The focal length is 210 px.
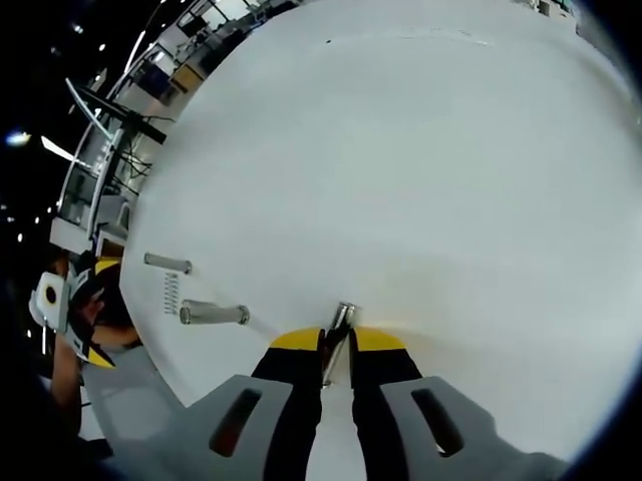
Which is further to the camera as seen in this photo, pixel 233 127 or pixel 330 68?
pixel 233 127

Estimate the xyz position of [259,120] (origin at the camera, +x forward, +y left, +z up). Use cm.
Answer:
(22.2, 8.7, 14.3)

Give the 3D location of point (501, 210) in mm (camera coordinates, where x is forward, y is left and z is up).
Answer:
(103, -109, 17)

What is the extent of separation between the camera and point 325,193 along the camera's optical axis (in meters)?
0.15

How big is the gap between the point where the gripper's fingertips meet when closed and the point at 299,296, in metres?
0.04

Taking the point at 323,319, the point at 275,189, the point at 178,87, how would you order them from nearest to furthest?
the point at 323,319 → the point at 275,189 → the point at 178,87

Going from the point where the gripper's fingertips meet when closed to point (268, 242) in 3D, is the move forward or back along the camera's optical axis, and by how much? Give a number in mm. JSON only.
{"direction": "forward", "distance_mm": 38}

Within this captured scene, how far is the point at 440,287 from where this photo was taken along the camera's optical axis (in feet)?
0.36

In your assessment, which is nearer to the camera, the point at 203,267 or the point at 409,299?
the point at 409,299

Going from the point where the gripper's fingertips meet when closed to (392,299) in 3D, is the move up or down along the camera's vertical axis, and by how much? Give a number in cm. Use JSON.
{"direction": "up", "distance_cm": 2.5}

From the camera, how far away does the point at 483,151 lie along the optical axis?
115 millimetres

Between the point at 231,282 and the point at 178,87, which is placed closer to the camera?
the point at 231,282

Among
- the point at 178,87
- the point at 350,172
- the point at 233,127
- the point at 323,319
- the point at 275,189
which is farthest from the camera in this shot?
the point at 178,87

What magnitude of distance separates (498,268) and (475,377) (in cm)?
6.8

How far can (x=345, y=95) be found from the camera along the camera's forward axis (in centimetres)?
17.8

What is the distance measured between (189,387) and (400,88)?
40.0 cm

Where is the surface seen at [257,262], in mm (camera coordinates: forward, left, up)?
(163, 59, -20)

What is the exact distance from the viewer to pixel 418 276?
4.56 inches

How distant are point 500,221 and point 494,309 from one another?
5.4cm

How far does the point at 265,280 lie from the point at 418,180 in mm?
132

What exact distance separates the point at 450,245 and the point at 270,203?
141mm

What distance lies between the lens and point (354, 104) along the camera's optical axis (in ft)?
0.56

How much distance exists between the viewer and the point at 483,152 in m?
0.12

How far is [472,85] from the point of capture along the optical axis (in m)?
0.13

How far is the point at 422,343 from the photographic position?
104 mm

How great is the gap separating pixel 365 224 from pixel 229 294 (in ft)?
0.43

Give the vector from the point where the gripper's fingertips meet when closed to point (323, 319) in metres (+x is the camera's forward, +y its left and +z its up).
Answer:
(0.006, 0.009, 0.009)
